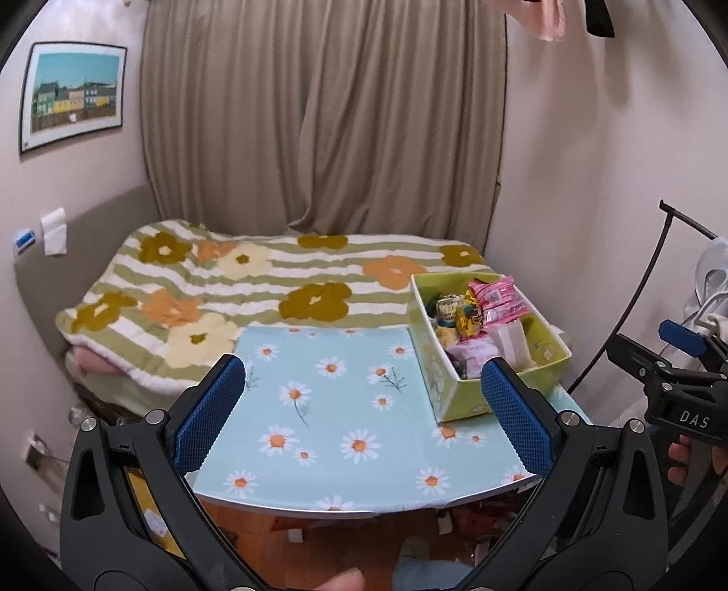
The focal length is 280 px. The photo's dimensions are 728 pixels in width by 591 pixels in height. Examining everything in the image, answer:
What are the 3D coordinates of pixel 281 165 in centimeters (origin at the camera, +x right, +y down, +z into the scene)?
(-49.4, -66.0, 150.6)

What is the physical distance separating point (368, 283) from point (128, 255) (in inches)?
47.60

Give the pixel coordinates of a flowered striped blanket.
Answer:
(255, 291)

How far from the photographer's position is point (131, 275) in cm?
94.5

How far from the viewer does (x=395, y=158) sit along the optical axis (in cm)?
150.2

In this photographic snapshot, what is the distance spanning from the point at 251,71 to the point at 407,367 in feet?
5.379

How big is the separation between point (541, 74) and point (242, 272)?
176.9 centimetres

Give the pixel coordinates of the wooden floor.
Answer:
[364, 536]

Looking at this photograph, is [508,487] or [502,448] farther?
[502,448]

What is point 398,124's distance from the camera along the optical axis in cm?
139.1

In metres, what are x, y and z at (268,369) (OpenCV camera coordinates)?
(-0.200, 0.188, 0.533)

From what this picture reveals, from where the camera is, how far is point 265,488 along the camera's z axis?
31.3 cm

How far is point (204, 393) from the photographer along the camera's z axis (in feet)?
0.269

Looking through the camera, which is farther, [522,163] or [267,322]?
[522,163]

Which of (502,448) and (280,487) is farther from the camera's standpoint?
(502,448)

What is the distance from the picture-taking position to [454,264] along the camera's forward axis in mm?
1369

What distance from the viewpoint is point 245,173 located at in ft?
4.928

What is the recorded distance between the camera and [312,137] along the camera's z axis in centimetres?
131.8

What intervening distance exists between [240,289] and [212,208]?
86.5 centimetres
